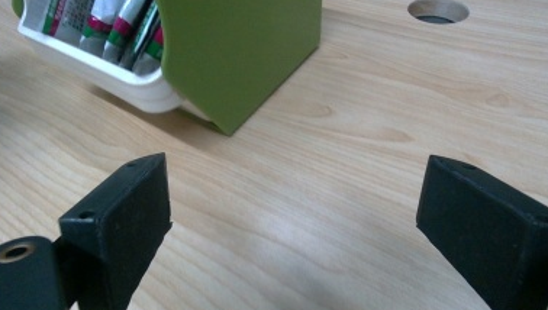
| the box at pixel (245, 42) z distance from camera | 6.9 inches |
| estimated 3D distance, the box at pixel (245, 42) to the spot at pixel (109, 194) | 5.2 inches |
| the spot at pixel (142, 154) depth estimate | 7.7 inches |
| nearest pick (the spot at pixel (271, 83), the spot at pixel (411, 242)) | the spot at pixel (411, 242) |
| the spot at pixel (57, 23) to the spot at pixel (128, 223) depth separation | 4.6 inches |
